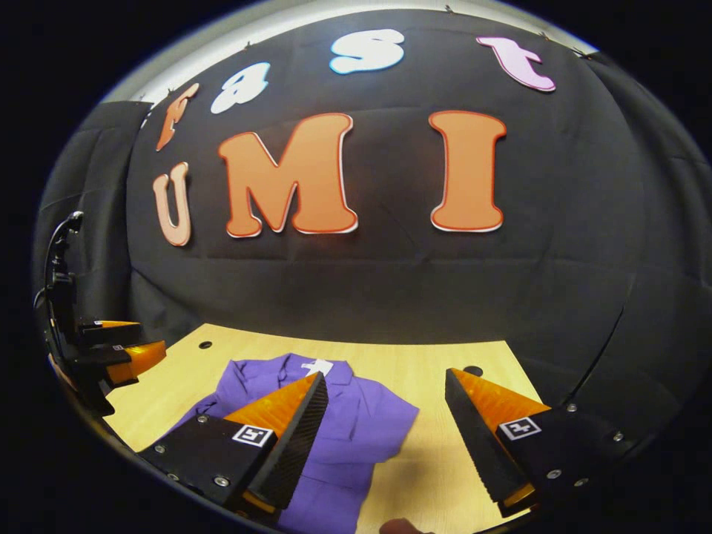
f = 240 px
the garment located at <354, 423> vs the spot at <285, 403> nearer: spot at <285, 403>
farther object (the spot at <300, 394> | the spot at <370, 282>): spot at <370, 282>
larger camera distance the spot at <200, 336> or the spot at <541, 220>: spot at <200, 336>
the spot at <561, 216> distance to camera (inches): 15
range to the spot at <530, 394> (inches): 14
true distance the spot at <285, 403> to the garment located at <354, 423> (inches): 15
